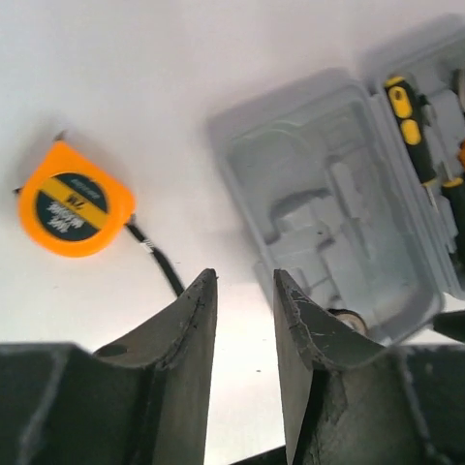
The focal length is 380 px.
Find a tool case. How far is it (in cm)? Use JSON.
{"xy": [329, 196], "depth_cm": 27.6}
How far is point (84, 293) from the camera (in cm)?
24.7
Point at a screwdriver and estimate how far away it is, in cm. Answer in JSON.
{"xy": [405, 104], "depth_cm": 27.6}
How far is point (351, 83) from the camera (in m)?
0.268
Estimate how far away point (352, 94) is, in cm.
27.4
